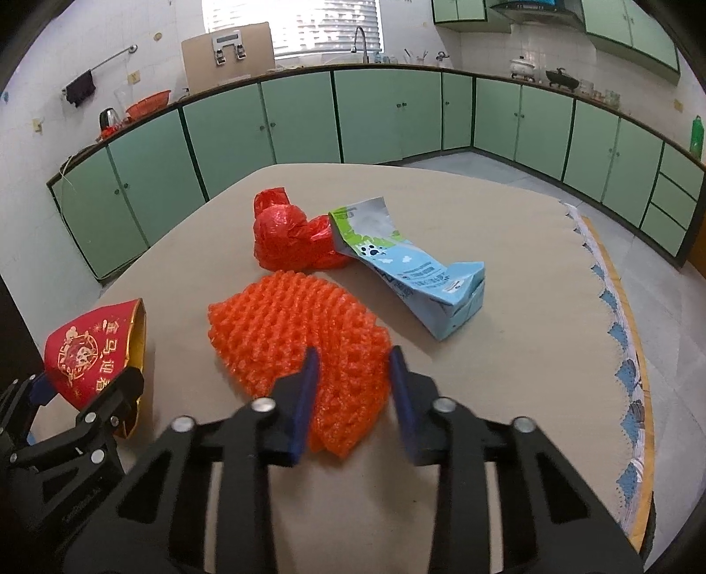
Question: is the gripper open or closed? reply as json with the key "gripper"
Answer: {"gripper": "open"}

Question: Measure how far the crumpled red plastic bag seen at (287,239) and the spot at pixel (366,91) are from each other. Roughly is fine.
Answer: approx. 1658mm

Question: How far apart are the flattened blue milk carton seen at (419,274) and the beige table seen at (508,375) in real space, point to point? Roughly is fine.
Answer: approx. 82mm

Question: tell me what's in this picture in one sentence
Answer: a black gripper reaches over a beige table with some crumpled packaging on it, in a kitchen with green cabinets.

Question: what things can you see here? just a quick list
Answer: table, bumpy orange item, crumpled red plastic, blue carton, cabinets, gripper

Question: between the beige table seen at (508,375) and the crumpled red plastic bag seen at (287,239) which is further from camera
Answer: the crumpled red plastic bag

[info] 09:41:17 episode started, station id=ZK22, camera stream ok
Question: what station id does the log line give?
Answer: the station id is ZK22.

